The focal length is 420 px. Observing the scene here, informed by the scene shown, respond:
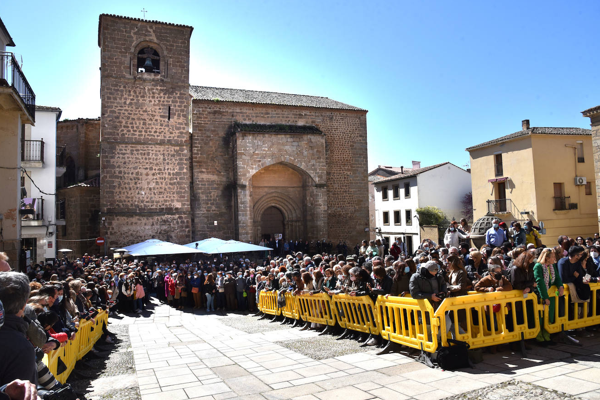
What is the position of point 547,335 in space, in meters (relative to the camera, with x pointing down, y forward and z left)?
(1.78, 5.55, -3.26)

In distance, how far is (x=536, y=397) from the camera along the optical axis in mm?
3857

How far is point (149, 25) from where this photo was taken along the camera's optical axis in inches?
839

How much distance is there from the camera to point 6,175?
11.2 m

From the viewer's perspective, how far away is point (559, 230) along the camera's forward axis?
2275 cm

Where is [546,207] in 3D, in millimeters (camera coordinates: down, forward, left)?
(392, 22692, -13316)

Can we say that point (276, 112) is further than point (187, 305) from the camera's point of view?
Yes

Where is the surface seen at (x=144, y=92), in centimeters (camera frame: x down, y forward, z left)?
(-543, 2122, 789)

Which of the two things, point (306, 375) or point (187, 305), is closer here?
point (306, 375)

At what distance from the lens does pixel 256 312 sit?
12034 millimetres

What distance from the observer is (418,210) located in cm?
3014

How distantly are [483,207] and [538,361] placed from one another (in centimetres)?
2317

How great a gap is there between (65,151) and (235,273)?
16.2 metres

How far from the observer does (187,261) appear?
18.9 meters

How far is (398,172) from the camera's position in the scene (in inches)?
1592

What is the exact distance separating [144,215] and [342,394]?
1825 centimetres

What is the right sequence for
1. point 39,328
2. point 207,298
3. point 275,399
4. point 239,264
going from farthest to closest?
point 239,264 → point 207,298 → point 275,399 → point 39,328

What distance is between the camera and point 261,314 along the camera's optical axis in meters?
11.5

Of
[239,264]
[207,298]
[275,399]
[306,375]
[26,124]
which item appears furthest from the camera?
[26,124]

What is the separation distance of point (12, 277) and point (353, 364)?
13.1ft

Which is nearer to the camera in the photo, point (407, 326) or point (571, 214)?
point (407, 326)

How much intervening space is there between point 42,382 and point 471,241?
11.4 meters

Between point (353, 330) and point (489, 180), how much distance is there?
2145cm
